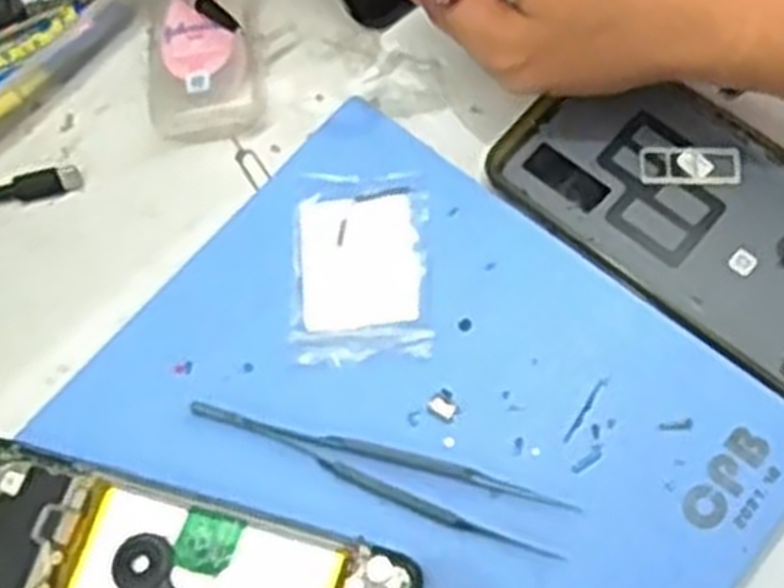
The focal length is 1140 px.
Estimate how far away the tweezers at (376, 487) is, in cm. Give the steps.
Opposite edges: (192, 404), (561, 559)
Real size parallel to the image plane ≈ 13.2 cm
Size in pixels = √((561 - 192)² + (559 - 404)²) = 400 px
Distance = focal length · real size / size in pixels = 1140 · 13.2 / 400 = 37.6 cm
